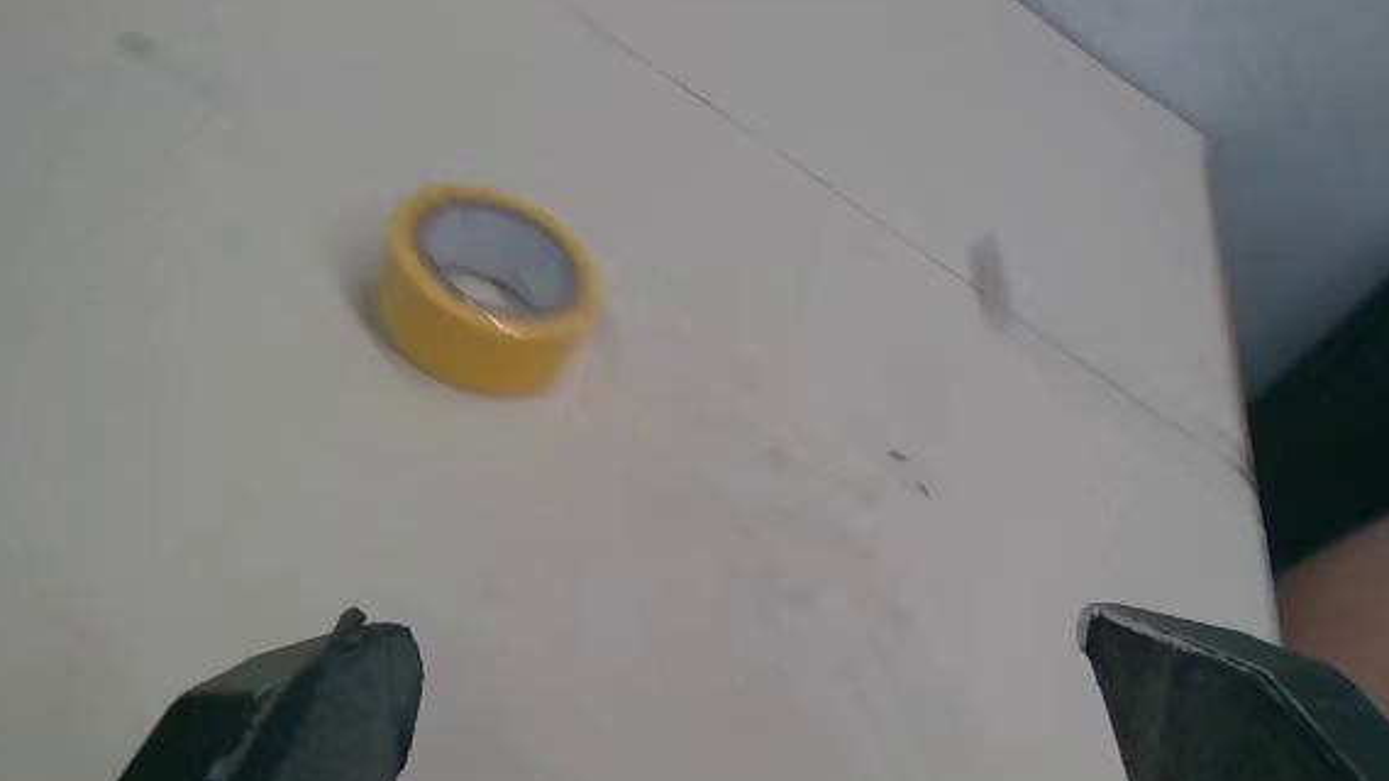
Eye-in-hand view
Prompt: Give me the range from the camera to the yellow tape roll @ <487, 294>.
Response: 215 mm

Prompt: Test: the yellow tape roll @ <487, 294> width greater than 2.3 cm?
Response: Yes

